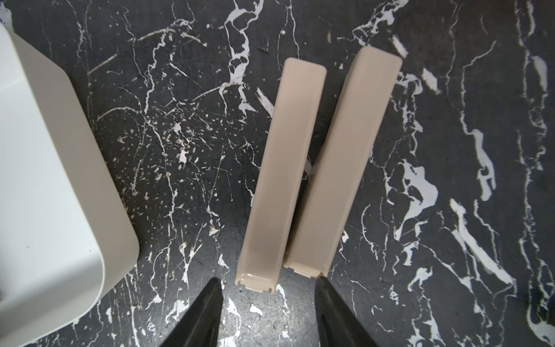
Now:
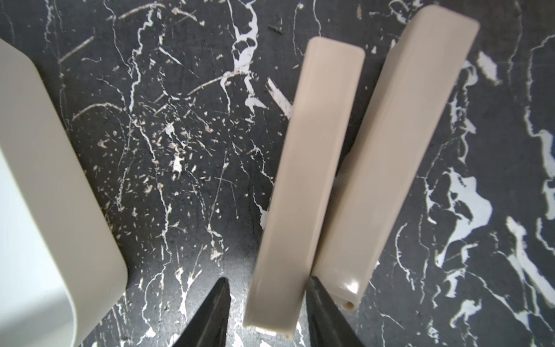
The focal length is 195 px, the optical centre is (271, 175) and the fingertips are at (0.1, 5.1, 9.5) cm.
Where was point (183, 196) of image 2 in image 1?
[187, 183]
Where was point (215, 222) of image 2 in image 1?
[213, 204]
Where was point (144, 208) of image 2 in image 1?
[154, 193]
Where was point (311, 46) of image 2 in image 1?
[286, 65]
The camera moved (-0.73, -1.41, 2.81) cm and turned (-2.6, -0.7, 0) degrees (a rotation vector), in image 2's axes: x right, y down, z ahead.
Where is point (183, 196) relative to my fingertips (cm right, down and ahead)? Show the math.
Match in image 1: (187, 183)
Lens distortion: small
With the camera's turn undone = (187, 183) rotated by (2.6, 0.7, 0) degrees = (190, 174)
Shift in y = 174 - 196 = -22 px
Pixels from centre = 174 - 175 = -1 px
Depth = (focal length × move down - pixels from centre × move ahead) / shift = (195 × (-1.41) - (-1) × 2.81) / (-22) = (-274.95 - (-2.81)) / (-22) = -272.14 / (-22) = 12.4 cm
Right of the camera = (x - centre x) × depth / focal length = (183 - 271) × 12.4 / 195 = -5.6 cm
Down from the camera = (y - centre y) × depth / focal length = (196 - 175) × 12.4 / 195 = 1.3 cm
Offset = (right, down, depth) - fingertips = (-5.6, 1.3, 12.4) - (0.1, 5.1, 9.5) = (-5.7, -3.8, 2.9) cm
Would the fingertips close on that exact spot? no
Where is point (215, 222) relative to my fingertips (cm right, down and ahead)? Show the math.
Match in image 1: (213, 204)
Lens distortion: small
With the camera's turn undone = (213, 204) rotated by (2.6, 0.7, 0) degrees = (216, 195)
Shift in y = 195 - 222 = -27 px
Pixels from centre = 195 - 175 = 20 px
Depth = (focal length × move down - pixels from centre × move ahead) / shift = (195 × (-1.41) - 20 × 2.81) / (-27) = (-274.95 - 56.2) / (-27) = -331.15 / (-27) = 12.3 cm
Right of the camera ≈ -3.5 cm
Down from the camera ≈ 2.8 cm
Offset = (right, down, depth) - fingertips = (-3.5, 2.8, 12.3) - (0.1, 5.1, 9.5) = (-3.6, -2.3, 2.8) cm
Would the fingertips close on that exact spot? no
